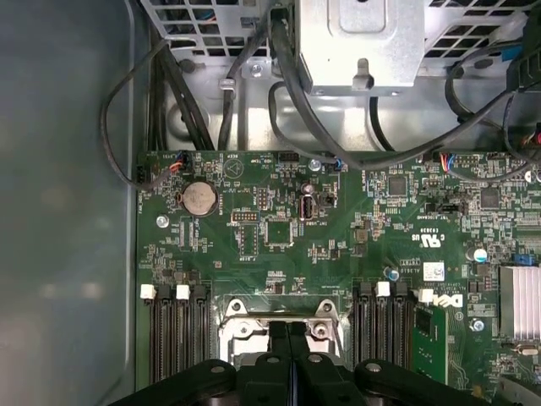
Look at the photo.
> Where along the depth axis is the motherboard near x=279, y=220, counting from the camera, in cm?
20.8 cm
> checking depth order, the point at x=157, y=207 or the point at x=417, y=28 nearer the camera?
the point at x=417, y=28
> Is the point at x=217, y=240 nearer the camera than the point at x=84, y=246, or is it the reverse?
the point at x=84, y=246
> What is the distance between the point at x=497, y=244 and the motherboard near x=279, y=220, measured point to point, in cm?
13.7 cm
> Is the point at x=188, y=135 less than 10 cm from the camera?
no
> what's the real distance the point at x=217, y=240 to the point at x=417, y=28
Give it in cm.
14.9 cm
> Give the depth of the point at x=497, y=244 relative to the camera. Give it in cm.
20.7 cm
> How far into the scene is the point at x=263, y=262, counting from the camera, in cm?
20.7 cm
